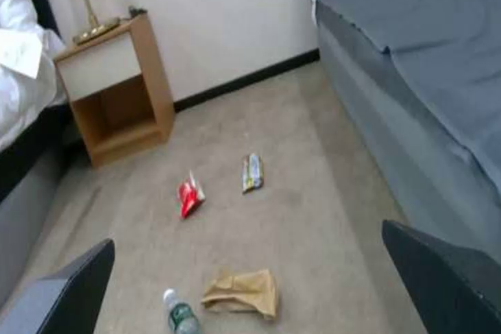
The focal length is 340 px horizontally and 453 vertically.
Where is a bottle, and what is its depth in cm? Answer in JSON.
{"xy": [182, 322], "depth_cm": 71.2}
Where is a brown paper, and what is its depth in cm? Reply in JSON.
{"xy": [251, 291], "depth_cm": 74.4}
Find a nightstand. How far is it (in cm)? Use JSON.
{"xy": [112, 73], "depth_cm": 153.9}
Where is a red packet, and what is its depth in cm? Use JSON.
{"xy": [189, 192], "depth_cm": 114.5}
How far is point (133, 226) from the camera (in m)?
1.199
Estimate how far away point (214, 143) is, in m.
1.480
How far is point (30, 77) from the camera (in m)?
1.346
